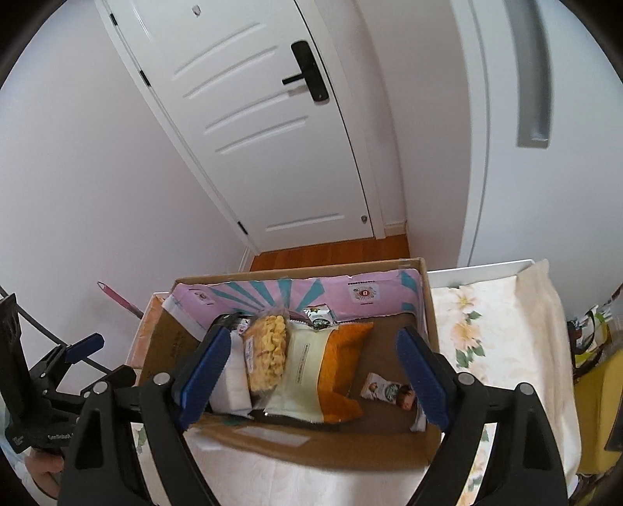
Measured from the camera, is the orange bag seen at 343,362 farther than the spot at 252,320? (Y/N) N.
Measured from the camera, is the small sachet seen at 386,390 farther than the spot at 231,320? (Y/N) N.
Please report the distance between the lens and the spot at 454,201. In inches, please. Close to 9.9 inches.
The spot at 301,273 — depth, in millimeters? About 232 millimeters from the camera.
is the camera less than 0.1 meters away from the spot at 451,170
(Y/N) N.
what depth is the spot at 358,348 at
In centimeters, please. Estimated at 24.0 centimeters.
